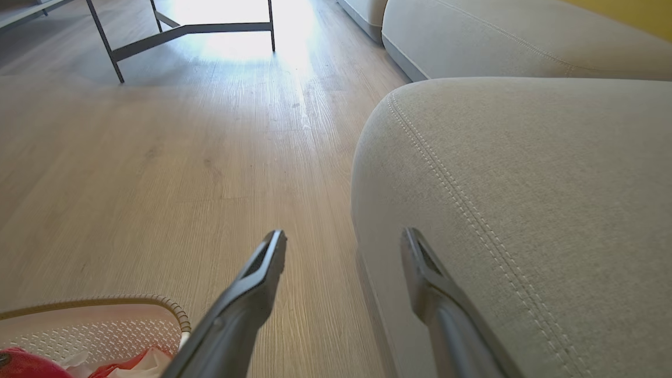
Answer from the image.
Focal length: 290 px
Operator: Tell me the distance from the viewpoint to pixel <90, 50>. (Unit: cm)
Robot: 141.3
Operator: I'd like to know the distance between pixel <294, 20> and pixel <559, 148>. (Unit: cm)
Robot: 205.6
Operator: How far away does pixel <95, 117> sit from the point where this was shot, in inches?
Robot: 37.4
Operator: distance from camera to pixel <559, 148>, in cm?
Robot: 25.4
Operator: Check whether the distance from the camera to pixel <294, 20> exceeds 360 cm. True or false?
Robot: False
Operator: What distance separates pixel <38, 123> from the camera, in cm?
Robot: 91.4
